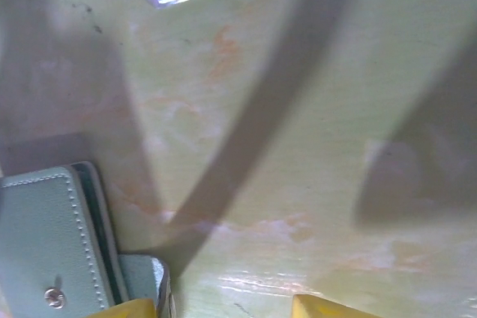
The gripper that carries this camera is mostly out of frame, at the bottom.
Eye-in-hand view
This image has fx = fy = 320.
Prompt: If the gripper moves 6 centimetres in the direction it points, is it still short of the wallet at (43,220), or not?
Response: No

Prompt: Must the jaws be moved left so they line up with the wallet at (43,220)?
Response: Yes

